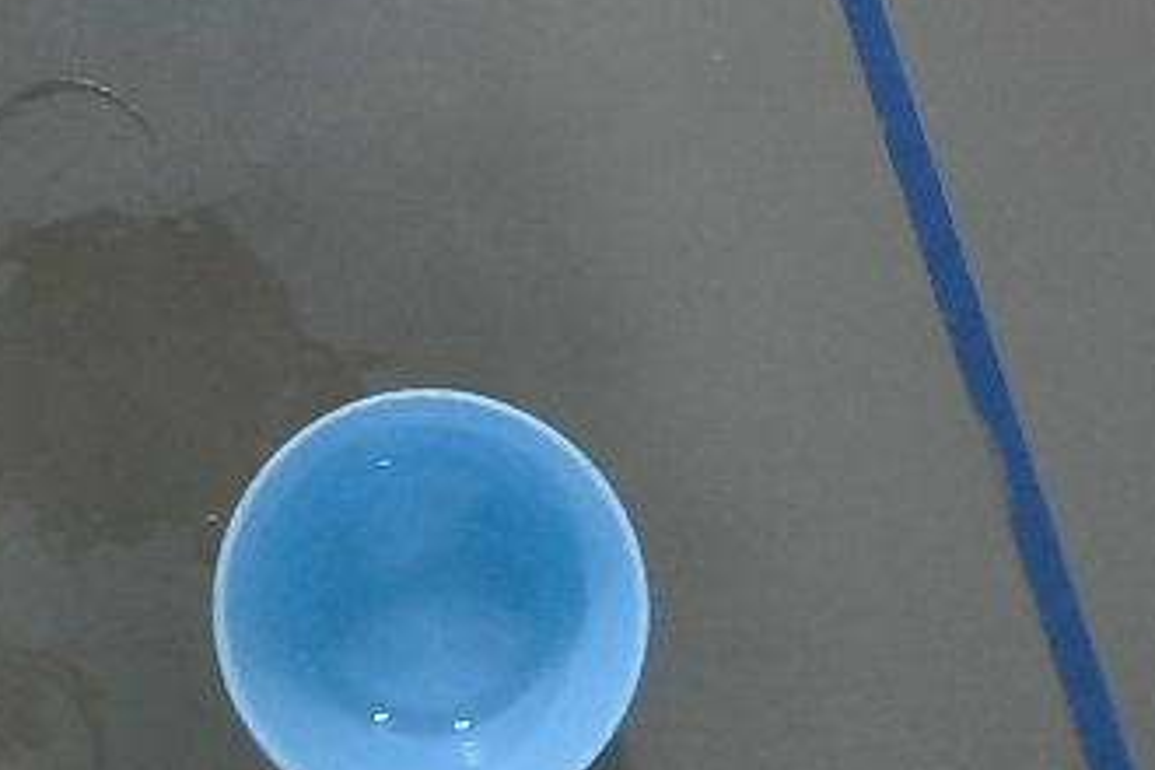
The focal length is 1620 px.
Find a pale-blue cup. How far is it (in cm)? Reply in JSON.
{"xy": [428, 579], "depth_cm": 36.1}
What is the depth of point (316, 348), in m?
0.380
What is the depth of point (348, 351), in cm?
38.0
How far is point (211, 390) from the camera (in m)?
0.377
